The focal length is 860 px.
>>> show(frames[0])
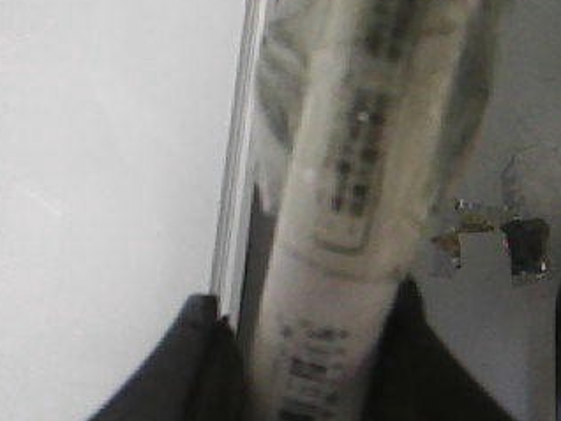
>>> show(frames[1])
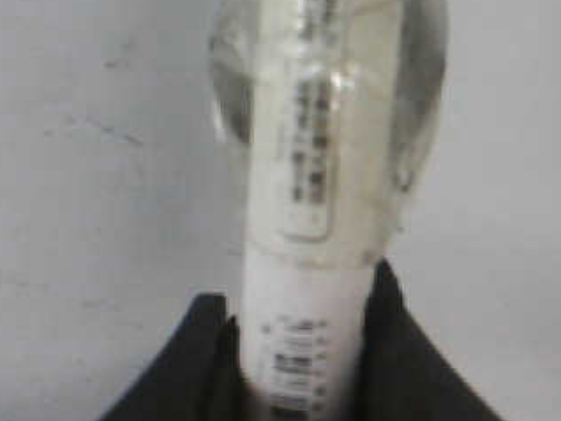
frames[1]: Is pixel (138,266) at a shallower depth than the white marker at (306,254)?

no

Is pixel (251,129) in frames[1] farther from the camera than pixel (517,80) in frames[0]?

no

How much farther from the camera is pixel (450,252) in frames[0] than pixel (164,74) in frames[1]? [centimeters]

89.5

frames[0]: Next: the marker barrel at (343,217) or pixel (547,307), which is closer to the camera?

marker barrel at (343,217)

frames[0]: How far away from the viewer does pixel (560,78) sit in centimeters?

106.2

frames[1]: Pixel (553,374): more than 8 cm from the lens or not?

yes

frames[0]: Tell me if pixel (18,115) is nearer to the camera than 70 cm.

yes

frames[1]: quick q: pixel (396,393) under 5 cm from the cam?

no

